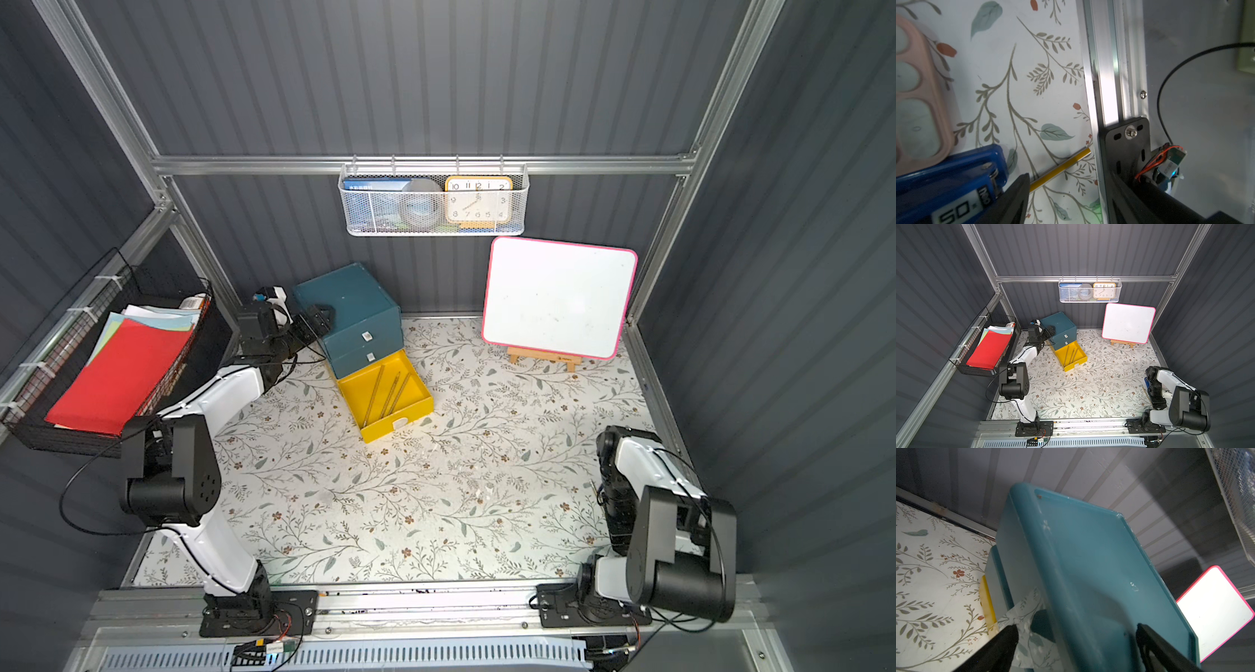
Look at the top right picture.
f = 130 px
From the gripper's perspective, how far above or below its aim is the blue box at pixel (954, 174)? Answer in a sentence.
The TCP, moving up or down in the tool frame to center on the blue box at pixel (954, 174), needs to go 1.9 centimeters up.
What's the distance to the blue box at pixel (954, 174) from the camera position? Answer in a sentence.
Along the camera's viewing axis, the blue box at pixel (954, 174) is 7.8 centimeters out.
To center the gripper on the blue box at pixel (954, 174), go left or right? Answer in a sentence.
To grasp the blue box at pixel (954, 174), the jaws have to slide left.
